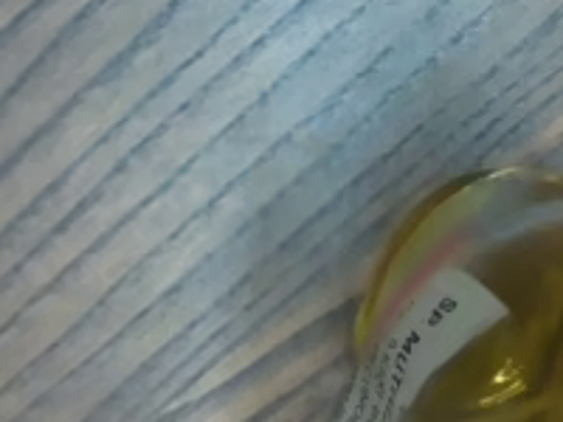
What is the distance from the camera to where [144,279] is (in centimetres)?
20.7

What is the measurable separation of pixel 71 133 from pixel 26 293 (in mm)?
35

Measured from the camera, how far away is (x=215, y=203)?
0.667 ft

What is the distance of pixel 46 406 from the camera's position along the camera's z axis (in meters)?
0.21

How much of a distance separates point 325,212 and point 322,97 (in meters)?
0.02

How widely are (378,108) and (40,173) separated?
0.07 metres

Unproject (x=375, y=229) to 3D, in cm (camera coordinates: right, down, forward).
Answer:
(2.0, 0.4, 19.8)

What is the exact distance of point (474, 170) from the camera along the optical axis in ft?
0.64

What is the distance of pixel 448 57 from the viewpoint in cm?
19.3

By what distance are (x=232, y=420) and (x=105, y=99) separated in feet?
0.24

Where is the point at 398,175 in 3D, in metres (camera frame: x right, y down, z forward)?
(0.025, -0.008, 0.197)

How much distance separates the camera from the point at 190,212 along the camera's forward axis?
0.20 metres

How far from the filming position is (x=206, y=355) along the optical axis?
0.21 m

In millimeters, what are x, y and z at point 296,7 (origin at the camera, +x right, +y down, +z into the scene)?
(4, -43, 198)

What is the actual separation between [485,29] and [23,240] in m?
0.11

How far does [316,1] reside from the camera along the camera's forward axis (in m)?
0.20

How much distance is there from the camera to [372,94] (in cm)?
19.6
